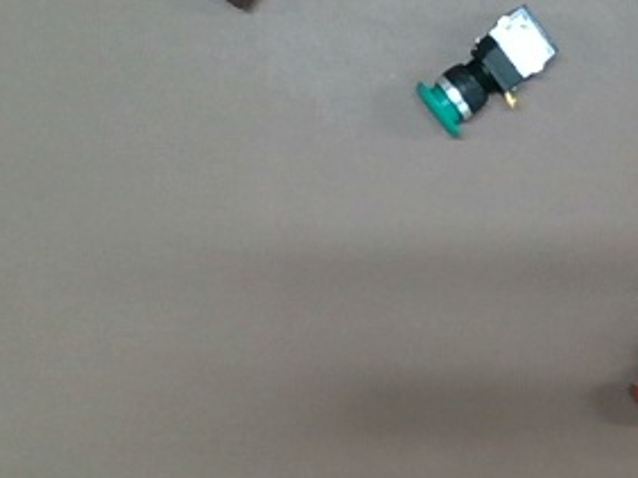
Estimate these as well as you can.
Checking: how far is the spot at pixel <446, 248> from my camera right now?
[A] 53.9 centimeters
[B] 37.4 centimeters
-> A
How far into the scene is the spot at pixel <326, 338>, counting from the camera?
[A] 175.7 centimeters
[B] 119.9 centimeters
[C] 81.9 centimeters
[D] 55.9 centimeters
-> D
Need depth of the spot at pixel <460, 114> from the camera.
[A] 175.6 centimeters
[B] 93.7 centimeters
[C] 50.0 centimeters
-> C
Measure the straight-line distance from the spot at pixel <44, 248> to the spot at pixel <150, 279>.
[A] 27.9 centimeters
[B] 6.9 centimeters
[C] 17.5 centimeters
[D] 11.0 centimeters
-> B
